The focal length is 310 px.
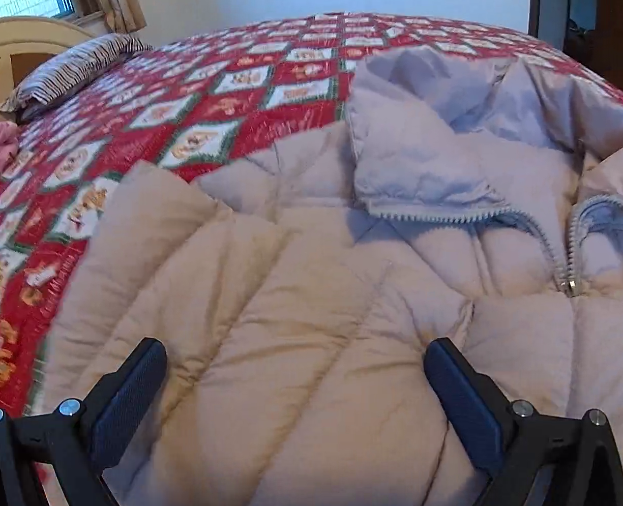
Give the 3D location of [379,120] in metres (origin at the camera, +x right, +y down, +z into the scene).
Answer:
(0.036, -0.068, 0.149)

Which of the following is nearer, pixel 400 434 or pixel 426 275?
pixel 400 434

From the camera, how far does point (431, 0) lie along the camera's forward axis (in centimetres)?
130.5

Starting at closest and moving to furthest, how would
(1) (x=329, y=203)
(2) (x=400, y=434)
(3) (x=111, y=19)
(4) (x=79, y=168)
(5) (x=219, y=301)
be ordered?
1. (2) (x=400, y=434)
2. (5) (x=219, y=301)
3. (1) (x=329, y=203)
4. (4) (x=79, y=168)
5. (3) (x=111, y=19)

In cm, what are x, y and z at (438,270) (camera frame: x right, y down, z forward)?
(5.7, 0.8, 13.2)

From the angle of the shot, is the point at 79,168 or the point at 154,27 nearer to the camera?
the point at 79,168

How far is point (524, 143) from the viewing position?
0.199 meters

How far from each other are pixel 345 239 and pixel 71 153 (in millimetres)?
418

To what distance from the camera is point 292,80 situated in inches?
14.74

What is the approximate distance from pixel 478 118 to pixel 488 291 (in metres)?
0.160

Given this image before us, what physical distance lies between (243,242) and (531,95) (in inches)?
10.24

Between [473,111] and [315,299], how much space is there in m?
0.200

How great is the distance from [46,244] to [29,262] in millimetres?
25

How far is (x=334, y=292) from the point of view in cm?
12.1

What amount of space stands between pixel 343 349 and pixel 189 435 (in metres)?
0.060

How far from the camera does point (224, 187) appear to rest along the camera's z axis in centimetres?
17.6

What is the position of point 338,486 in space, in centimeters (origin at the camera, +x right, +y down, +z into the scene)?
(0.8, 6.3, 6.8)

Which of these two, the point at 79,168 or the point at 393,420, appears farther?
the point at 79,168

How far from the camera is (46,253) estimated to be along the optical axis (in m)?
0.205

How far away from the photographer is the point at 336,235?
5.82 inches

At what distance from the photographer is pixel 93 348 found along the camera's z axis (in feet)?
0.327

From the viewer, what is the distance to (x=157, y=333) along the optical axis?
105 mm

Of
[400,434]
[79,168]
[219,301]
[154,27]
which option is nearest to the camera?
[400,434]
